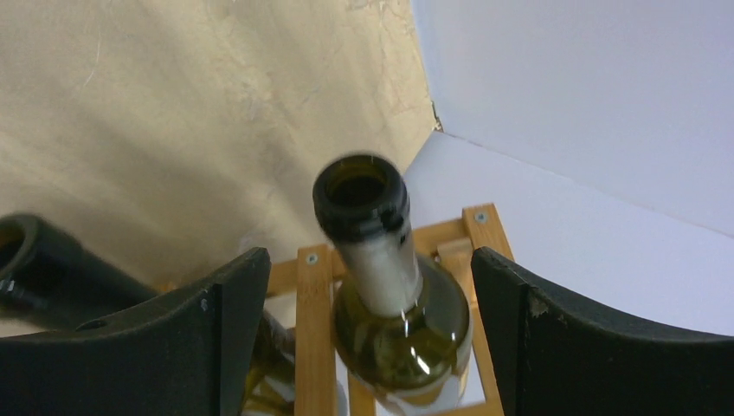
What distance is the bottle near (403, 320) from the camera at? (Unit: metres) ~0.167 m
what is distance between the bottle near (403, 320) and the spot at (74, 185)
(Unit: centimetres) ~17.2 cm
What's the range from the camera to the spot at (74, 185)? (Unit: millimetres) ~183 mm
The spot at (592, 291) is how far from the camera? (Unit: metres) ~0.393 m
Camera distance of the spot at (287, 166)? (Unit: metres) ~0.298 m
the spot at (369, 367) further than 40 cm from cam no
